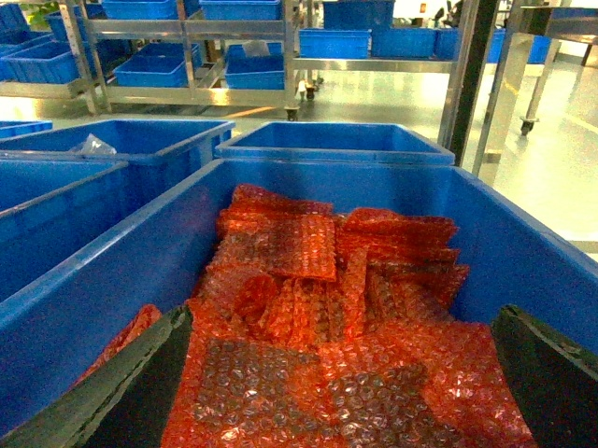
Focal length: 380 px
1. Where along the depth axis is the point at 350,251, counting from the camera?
43.1 cm
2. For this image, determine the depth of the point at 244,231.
46.2 cm
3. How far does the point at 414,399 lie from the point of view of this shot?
23.1 cm
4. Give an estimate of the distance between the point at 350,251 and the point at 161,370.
36.1 cm
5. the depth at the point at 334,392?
24.0 cm
